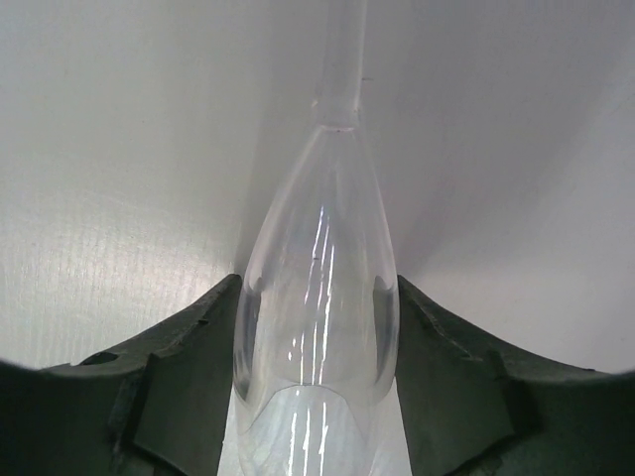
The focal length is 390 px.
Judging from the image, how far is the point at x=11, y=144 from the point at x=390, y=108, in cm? 12.6 centimetres
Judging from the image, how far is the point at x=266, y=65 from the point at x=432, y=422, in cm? 11.1 centimetres
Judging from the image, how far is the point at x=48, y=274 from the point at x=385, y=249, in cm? 13.0 centimetres
